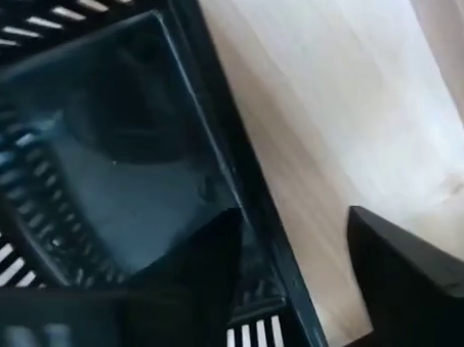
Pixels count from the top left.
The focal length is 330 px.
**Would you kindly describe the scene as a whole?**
A dark basket with slotted sides and a smooth, glossy base occupies the left part of the view, set at an angle. To its right is a light, tan-coloured surface. Blurred dark shapes, which appear to be the fingers of a gripper, intrude from the bottom.

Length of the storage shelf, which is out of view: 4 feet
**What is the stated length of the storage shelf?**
4 feet

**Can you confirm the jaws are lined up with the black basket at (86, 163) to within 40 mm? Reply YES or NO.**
NO

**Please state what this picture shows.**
The picture shows a close, somewhat blurry view of an empty-looking black basket with slotted sides on a pale, wood-toned surface, with dark gripper parts at the lower edge.

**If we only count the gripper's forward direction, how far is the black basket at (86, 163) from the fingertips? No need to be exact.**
Around 16 mm

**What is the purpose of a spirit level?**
A spirit level is used to check whether a surface is perfectly horizontal or vertical.

